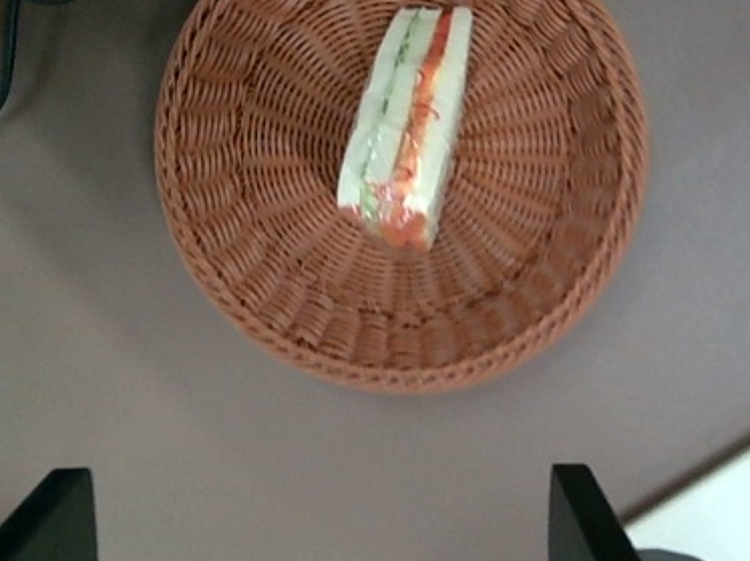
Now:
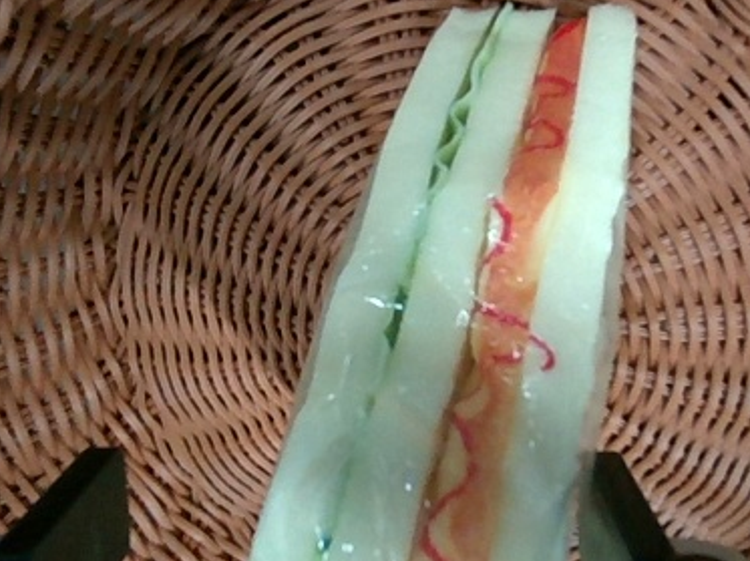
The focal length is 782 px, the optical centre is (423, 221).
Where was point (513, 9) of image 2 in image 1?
[425, 8]
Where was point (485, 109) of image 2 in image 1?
[415, 43]
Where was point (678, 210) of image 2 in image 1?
[494, 92]
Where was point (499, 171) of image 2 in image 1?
[420, 61]
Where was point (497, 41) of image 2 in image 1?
[419, 20]
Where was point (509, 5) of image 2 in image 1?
[424, 7]
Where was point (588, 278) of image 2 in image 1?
[451, 93]
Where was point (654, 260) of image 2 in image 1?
[484, 113]
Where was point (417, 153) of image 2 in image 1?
[390, 56]
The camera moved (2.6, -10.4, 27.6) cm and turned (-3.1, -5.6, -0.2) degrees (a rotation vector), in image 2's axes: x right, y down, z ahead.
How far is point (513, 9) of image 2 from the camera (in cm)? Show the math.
Same point in image 1: (425, 8)
Lens distortion: small
Without the rotation = (425, 8) rotated by (3.1, 5.6, 0.2) degrees = (503, -39)
Shift in y = -39 − 9 = -48 px
Pixels from centre = -39 − 221 = -260 px
Depth = (focal length × move down − pixels from centre × move ahead) / shift = (782 × (-10.4) − (-260) × 27.6) / (-48) = (-8132.8 − (-7176)) / (-48) = -956.8 / (-48) = 19.9 cm
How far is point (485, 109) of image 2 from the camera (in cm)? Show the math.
Same point in image 1: (415, 43)
Lens distortion: small
Without the rotation = (415, 43) rotated by (3.1, 5.6, 0.2) degrees = (493, -3)
Shift in y = -3 − 109 = -112 px
Pixels from centre = -3 − 221 = -224 px
Depth = (focal length × move down − pixels from centre × move ahead) / shift = (782 × (-10.4) − (-224) × 27.6) / (-112) = (-8132.8 − (-6182.4)) / (-112) = -1950.4 / (-112) = 17.4 cm
